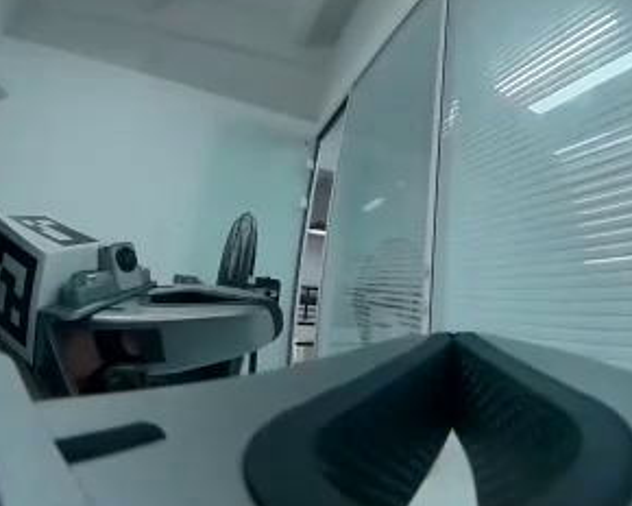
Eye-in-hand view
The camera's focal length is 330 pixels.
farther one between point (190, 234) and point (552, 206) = Point (190, 234).
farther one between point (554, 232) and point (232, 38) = Point (232, 38).
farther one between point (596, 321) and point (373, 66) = Point (373, 66).
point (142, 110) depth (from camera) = 2.60 m.
